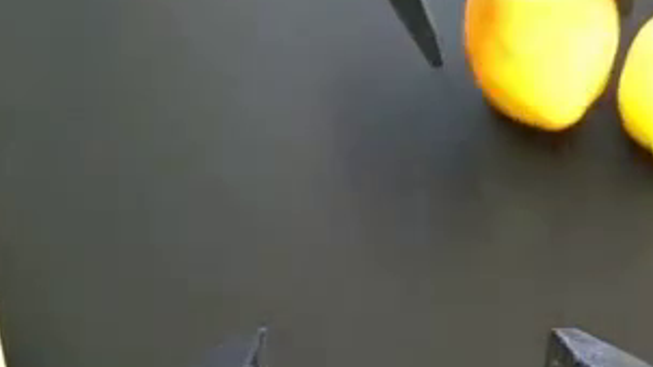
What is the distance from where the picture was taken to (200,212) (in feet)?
1.012

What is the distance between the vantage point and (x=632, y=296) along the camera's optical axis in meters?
0.254

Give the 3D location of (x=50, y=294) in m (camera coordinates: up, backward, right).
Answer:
(-0.049, -0.308, -0.120)

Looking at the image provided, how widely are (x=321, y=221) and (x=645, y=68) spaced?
0.137 meters

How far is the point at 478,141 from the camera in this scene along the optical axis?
293mm

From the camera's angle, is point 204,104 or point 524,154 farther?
point 204,104

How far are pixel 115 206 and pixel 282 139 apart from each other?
3.17 inches

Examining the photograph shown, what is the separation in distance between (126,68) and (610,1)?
220 millimetres

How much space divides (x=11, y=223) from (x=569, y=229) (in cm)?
24.6

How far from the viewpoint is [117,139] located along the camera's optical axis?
33.4 cm

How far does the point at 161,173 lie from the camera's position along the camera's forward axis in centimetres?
32.1

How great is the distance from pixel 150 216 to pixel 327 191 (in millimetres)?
80

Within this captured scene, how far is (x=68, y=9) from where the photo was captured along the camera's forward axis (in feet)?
1.229

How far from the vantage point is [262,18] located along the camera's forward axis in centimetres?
34.4

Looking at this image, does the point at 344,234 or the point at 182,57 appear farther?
the point at 182,57

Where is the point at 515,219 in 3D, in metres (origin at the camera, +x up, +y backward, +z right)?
(-0.014, -0.276, 0.075)

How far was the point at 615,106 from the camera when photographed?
28.7 centimetres

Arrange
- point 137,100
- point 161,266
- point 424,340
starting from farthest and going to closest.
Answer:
point 137,100
point 161,266
point 424,340

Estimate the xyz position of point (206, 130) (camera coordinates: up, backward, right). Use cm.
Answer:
(2.3, -32.5, -5.4)

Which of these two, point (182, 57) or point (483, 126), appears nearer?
point (483, 126)

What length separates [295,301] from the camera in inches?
11.11

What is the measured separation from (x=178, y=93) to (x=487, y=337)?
0.593 ft

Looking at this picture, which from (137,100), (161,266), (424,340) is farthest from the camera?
(137,100)
